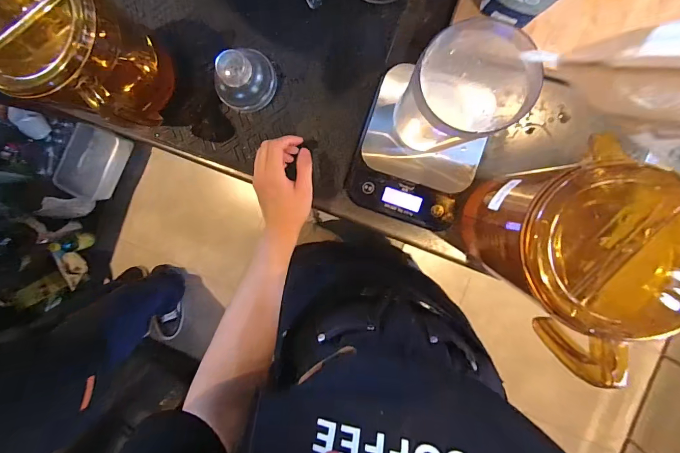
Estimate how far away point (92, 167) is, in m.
1.31
